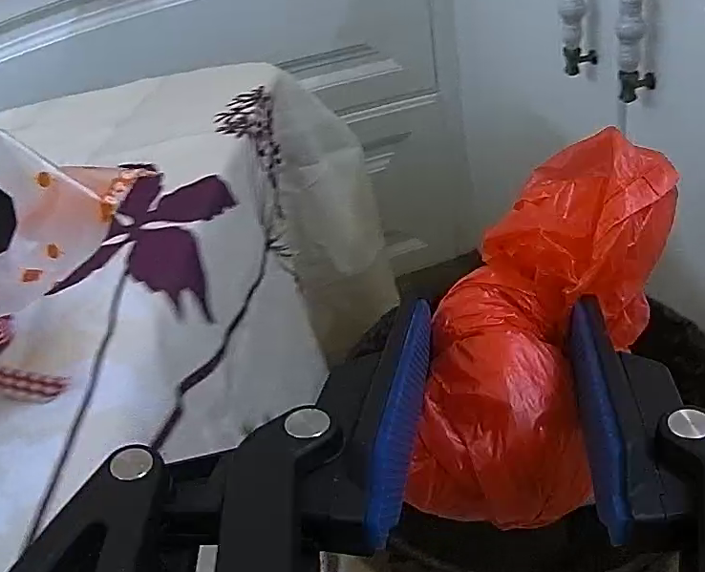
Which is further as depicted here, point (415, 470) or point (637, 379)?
point (415, 470)

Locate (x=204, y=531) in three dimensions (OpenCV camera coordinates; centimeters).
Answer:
(-2.3, 3.5, 7.8)

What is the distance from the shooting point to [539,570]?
0.37m

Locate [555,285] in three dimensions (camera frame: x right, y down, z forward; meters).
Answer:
(0.041, 0.000, 0.116)

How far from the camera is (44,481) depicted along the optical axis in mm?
171

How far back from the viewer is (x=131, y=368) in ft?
0.68

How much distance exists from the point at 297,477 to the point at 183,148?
0.982 ft

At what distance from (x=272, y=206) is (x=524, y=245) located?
0.28 metres

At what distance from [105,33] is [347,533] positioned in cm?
75.9

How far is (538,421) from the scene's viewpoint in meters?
0.10

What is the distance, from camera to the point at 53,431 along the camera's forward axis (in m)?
0.19

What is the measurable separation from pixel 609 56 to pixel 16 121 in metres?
0.53

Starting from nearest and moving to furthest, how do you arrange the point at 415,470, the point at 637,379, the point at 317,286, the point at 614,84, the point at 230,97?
the point at 637,379 → the point at 415,470 → the point at 230,97 → the point at 614,84 → the point at 317,286

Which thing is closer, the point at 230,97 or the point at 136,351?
the point at 136,351

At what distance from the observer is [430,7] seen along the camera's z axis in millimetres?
741

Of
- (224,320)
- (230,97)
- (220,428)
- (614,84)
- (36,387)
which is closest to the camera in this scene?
(36,387)

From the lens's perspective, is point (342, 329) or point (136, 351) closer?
point (136, 351)

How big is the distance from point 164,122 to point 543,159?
42.3 centimetres

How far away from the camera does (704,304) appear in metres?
0.41

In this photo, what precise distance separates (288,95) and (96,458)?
1.107 feet

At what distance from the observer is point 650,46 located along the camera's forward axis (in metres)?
0.37

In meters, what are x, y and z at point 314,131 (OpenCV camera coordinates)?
(-0.035, -0.131, 0.497)

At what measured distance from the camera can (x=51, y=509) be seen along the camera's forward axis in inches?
6.34
